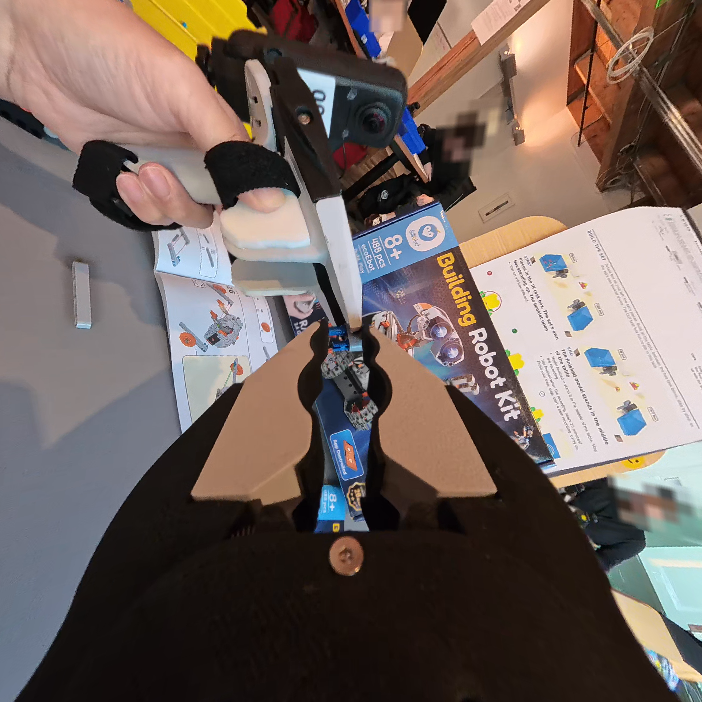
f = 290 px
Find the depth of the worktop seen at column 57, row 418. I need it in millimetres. 191 mm or so.
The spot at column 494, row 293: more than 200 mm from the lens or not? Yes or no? Yes
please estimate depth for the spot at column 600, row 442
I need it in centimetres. I'd estimate 35.0 cm.
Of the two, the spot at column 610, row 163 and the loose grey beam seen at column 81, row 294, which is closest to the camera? The loose grey beam seen at column 81, row 294 sits closer.
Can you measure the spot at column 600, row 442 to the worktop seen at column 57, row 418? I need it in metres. roughly 0.516 m
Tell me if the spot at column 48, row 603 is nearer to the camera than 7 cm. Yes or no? No
